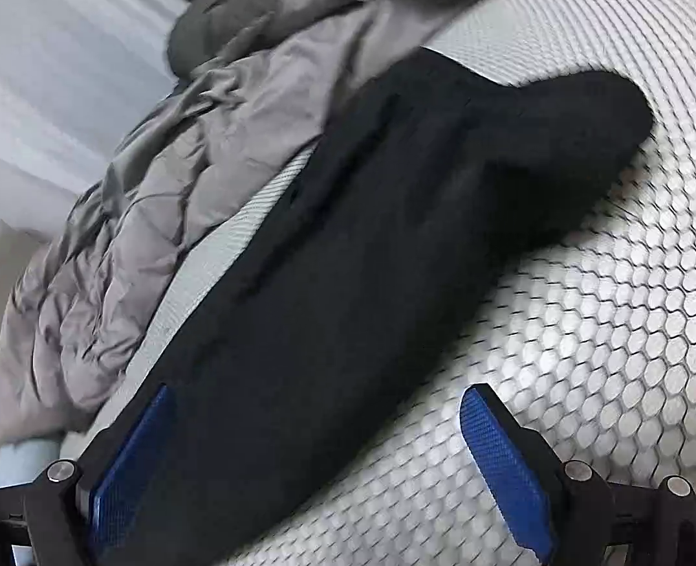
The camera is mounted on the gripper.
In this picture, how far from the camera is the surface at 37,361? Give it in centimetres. 74.4 cm
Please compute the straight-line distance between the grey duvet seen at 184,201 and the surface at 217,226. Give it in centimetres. 8.5 cm
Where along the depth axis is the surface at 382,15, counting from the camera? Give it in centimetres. 41.7 cm
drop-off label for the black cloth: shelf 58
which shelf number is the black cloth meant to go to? it should go to shelf 58.
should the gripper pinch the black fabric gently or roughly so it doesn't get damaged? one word gently
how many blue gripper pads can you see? two blue pads
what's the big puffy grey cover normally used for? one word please warmth
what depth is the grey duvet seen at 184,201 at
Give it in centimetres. 63.0 cm
